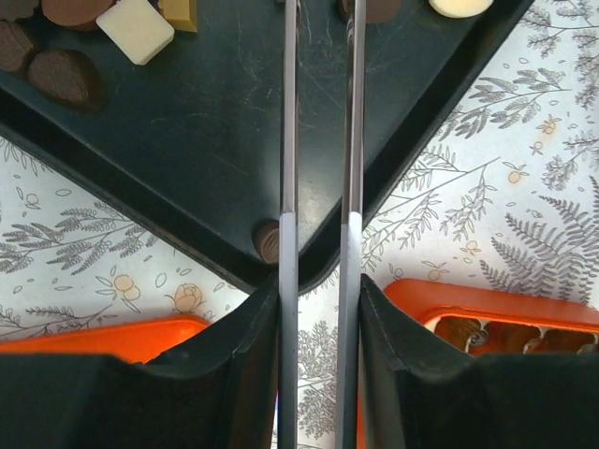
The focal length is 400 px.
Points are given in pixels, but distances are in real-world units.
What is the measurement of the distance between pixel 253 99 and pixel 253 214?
0.224ft

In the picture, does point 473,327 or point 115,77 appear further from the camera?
point 473,327

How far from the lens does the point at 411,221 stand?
0.876 feet

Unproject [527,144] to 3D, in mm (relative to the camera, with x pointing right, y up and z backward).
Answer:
(159, 56, -269)

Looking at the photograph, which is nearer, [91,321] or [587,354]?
[587,354]

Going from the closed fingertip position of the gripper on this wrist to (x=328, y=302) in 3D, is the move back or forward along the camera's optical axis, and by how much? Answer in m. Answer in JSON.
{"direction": "forward", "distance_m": 0.120}

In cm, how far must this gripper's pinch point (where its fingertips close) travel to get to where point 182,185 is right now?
12.8

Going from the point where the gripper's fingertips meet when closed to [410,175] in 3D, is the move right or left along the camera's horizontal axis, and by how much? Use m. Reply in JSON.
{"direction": "right", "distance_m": 0.065}

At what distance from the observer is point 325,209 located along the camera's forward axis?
0.256m

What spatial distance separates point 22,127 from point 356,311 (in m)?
0.197

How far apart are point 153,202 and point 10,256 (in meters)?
0.087

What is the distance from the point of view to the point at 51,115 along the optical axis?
0.227 meters

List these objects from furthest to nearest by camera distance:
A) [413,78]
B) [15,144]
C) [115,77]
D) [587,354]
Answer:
[413,78] > [115,77] > [15,144] > [587,354]

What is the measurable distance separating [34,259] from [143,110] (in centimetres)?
10.7

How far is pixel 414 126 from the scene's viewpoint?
0.244m

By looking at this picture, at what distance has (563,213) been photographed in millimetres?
282

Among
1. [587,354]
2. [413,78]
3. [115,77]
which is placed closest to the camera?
[587,354]

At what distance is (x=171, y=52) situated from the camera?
0.230 m

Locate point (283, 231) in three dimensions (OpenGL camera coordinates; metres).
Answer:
(-0.005, -0.002, -0.125)

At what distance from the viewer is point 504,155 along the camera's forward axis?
0.268m

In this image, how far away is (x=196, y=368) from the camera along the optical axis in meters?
0.065

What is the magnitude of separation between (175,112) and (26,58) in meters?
0.073

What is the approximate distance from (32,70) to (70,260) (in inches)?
4.08

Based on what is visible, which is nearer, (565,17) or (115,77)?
(115,77)

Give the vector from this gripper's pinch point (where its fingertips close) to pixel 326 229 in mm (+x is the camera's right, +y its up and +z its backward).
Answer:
(9, 17, -106)

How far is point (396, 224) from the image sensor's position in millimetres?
266

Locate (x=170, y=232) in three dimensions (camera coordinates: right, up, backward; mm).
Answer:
(-70, -4, -225)
